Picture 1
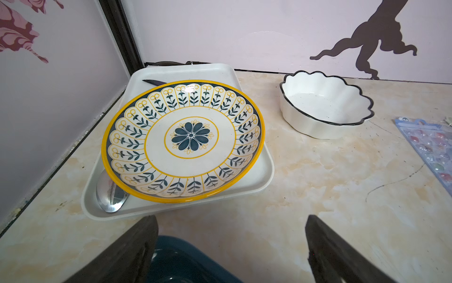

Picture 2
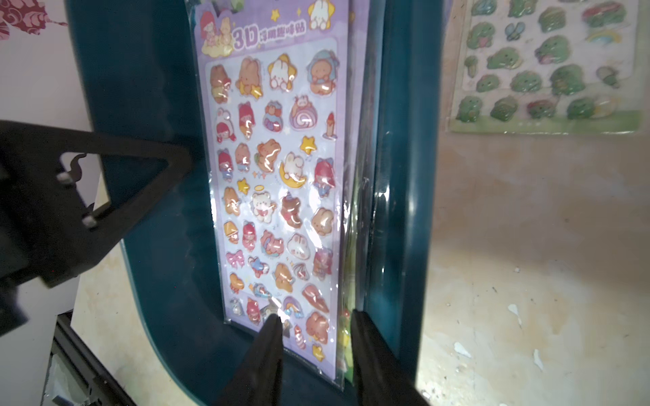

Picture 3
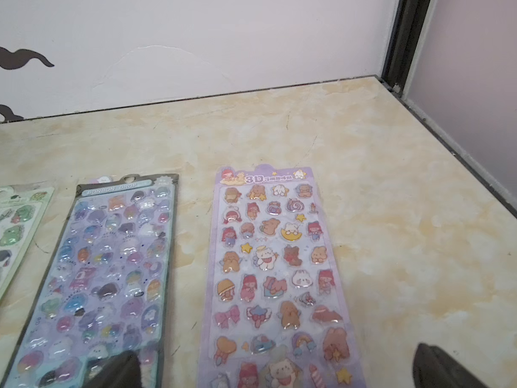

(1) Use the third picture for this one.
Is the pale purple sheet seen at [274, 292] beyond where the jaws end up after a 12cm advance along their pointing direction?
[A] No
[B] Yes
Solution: A
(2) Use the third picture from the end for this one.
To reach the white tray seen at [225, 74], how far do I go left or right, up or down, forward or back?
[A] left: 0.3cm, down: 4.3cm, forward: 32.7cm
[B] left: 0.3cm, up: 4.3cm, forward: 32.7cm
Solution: B
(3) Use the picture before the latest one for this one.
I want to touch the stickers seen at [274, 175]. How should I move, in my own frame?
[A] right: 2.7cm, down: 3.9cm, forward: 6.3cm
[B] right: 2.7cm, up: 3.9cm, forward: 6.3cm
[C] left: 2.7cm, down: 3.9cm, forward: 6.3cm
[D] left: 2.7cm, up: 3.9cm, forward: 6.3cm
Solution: D
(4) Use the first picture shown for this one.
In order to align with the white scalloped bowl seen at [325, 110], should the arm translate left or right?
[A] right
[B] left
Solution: A
